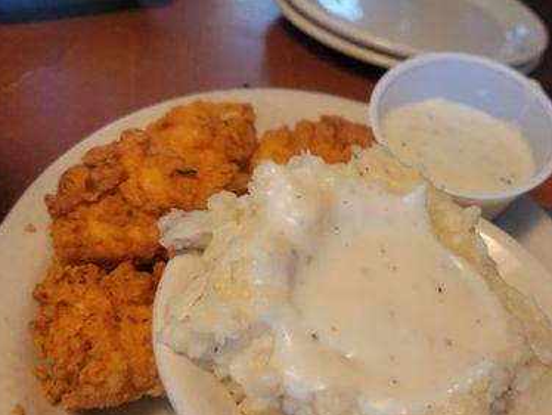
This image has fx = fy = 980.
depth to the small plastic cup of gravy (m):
0.381
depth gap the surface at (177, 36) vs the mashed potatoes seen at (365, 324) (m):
0.153
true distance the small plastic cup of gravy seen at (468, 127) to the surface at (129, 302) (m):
0.155
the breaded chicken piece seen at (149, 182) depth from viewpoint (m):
0.305
